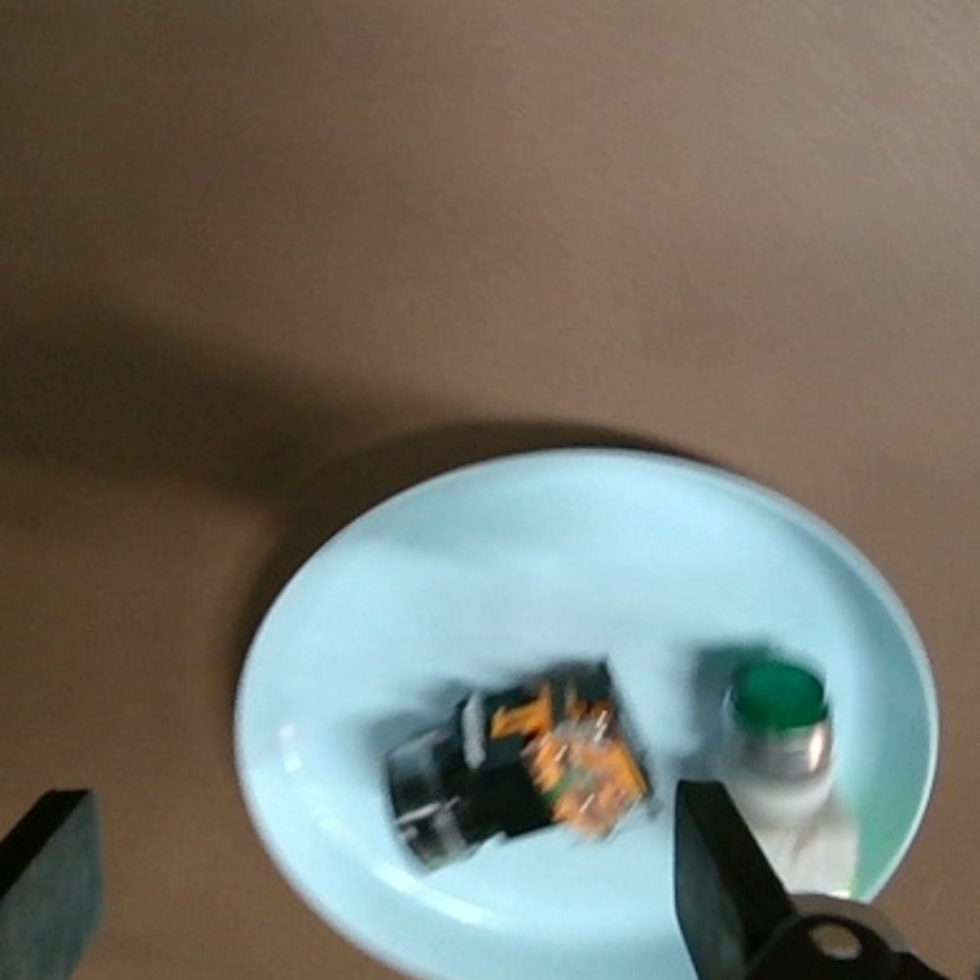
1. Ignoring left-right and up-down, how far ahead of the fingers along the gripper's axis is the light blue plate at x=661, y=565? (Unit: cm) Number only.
8.9
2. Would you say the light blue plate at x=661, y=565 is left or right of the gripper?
right
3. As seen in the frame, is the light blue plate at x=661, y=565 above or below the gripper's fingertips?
above
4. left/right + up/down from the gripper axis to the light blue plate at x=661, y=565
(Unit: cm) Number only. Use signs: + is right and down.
[6.3, -2.2]
